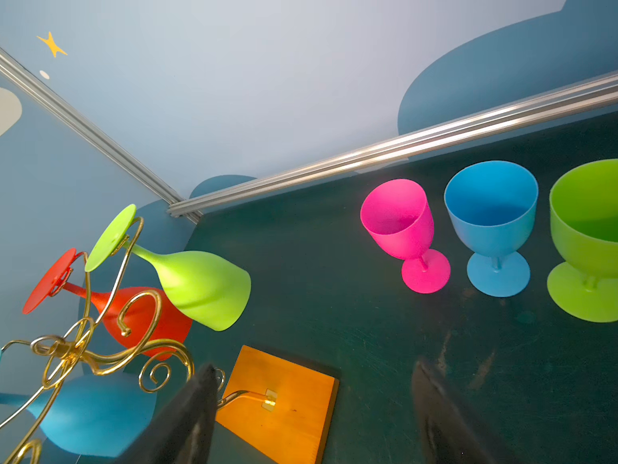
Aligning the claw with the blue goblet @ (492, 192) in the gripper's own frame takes 0.22 metres to the right and 0.03 metres down.
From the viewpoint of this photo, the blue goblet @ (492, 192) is 0.32 metres away.
